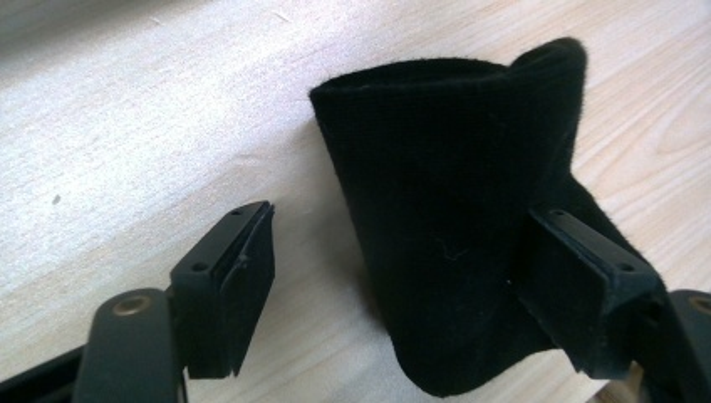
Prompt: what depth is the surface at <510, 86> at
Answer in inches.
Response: 2.8 in

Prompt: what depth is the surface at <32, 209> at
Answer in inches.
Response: 3.7 in

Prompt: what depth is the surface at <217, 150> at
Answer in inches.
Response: 4.1 in

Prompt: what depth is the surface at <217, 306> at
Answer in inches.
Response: 2.6 in

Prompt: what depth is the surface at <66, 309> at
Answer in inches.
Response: 3.8 in

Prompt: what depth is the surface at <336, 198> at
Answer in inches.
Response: 4.6 in

